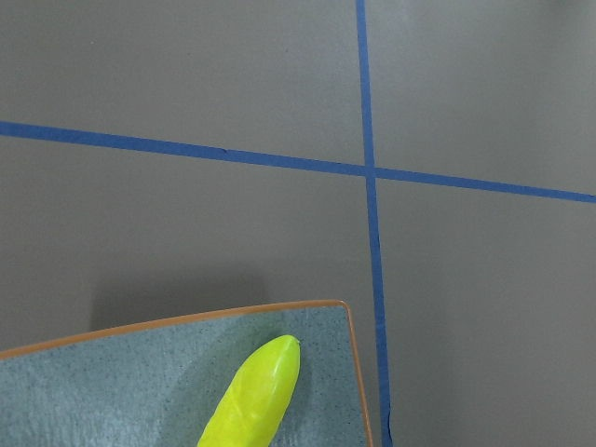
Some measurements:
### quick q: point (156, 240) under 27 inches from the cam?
Yes

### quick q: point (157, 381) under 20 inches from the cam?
Yes

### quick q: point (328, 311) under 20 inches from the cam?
Yes

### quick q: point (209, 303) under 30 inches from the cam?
Yes

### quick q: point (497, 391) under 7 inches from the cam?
No

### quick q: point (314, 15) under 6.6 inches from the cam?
No

